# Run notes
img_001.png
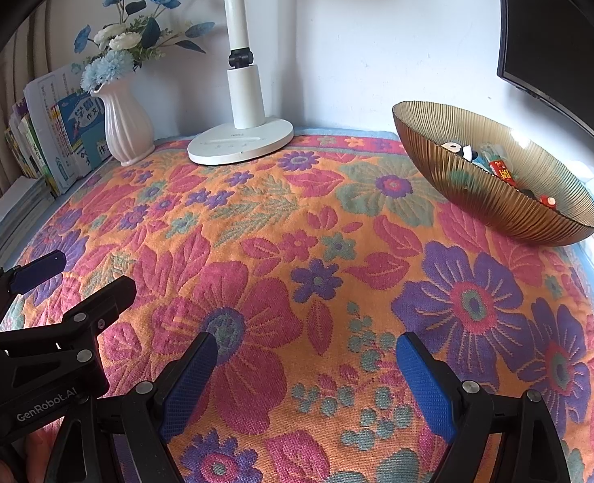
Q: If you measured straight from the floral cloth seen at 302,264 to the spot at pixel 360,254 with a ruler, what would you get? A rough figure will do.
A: Approx. 4 centimeters
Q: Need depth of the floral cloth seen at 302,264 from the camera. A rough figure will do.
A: Approx. 17 centimeters
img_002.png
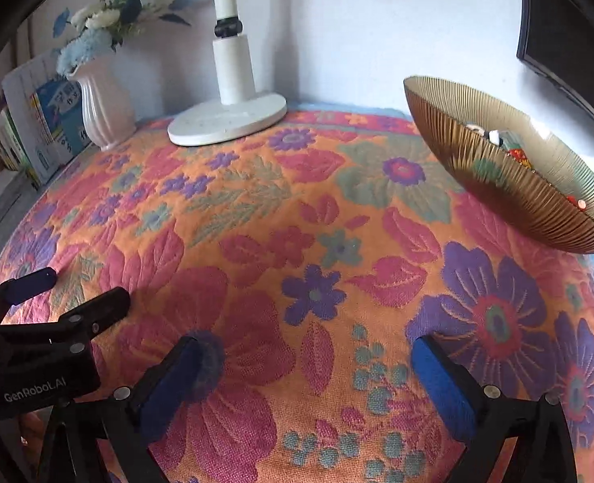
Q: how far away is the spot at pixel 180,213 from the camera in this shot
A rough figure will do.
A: Approx. 17 centimeters
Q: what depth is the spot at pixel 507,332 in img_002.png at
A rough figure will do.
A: Approx. 10 centimeters
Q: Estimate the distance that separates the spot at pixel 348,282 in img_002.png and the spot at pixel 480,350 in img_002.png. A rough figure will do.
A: Approx. 8 centimeters
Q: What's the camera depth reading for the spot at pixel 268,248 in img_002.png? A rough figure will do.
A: Approx. 14 centimeters
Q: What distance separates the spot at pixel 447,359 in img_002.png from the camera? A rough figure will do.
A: Approx. 8 centimeters
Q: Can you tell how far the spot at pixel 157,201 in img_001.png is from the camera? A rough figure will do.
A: Approx. 25 centimeters
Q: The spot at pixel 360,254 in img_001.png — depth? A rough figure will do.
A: Approx. 17 centimeters
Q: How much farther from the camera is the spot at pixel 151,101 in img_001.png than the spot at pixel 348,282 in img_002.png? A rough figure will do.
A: 29 centimeters
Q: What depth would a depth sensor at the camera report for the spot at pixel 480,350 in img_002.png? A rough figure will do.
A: Approx. 9 centimeters
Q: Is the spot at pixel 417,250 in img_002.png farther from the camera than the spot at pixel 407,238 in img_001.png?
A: No
